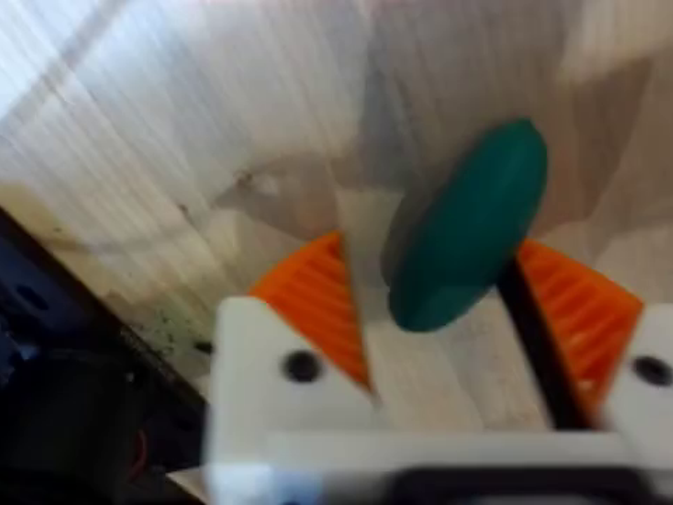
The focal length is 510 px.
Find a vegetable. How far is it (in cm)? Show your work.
Location: (467, 225)
Edge pixels: (403, 329), (538, 132)
Span in pixels = sqrt((538 - 403)^2 + (329 - 132)^2) = 239 px
Actual span ≈ 8.6 cm
Depth = focal length * actual span / span in pixels = 510 * 8.6 / 239 = 18.4 cm
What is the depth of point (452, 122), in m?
0.174
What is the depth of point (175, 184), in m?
0.190
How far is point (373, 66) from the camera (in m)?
0.165
